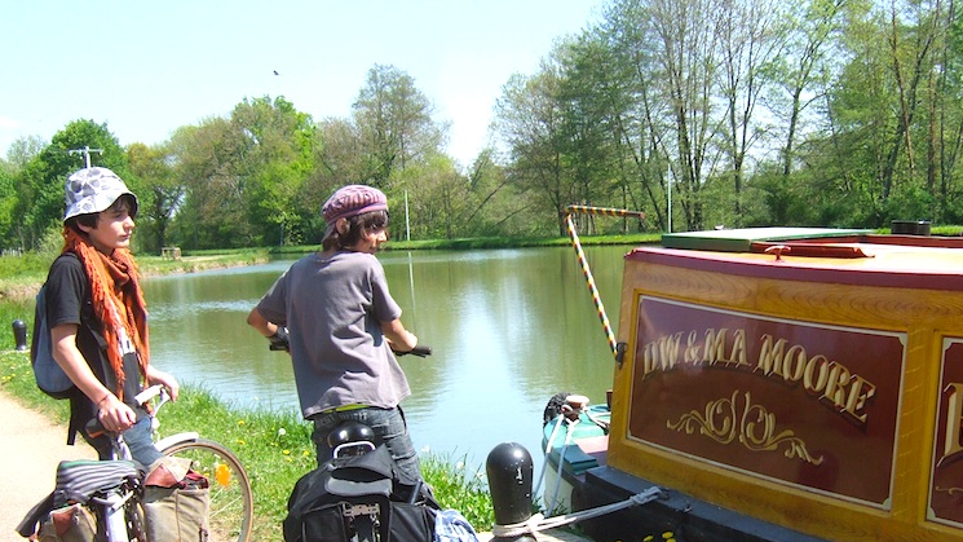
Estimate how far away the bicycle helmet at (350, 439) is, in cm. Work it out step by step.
Endpoints: (328, 440), (377, 440)
Real span ≈ 17.9 cm
Apparent span = 377 − 328 = 49 px
Focal length ≈ 990 px
Distance = focal length × real span ÷ apparent span = 990 × 17.9 ÷ 49 = 361.7 cm
